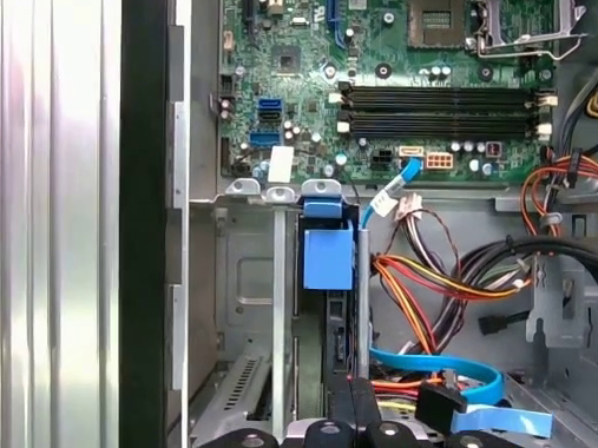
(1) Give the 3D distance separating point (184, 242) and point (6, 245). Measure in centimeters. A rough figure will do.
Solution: It comes to 26 centimeters.
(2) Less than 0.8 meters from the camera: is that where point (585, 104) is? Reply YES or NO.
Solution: YES.
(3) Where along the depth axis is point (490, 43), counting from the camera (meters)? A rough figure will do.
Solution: About 0.34 meters.
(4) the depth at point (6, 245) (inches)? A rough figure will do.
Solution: That's 15 inches.
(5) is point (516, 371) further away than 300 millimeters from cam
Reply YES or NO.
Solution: YES.
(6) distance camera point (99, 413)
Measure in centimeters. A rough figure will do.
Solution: Close to 38 centimeters.
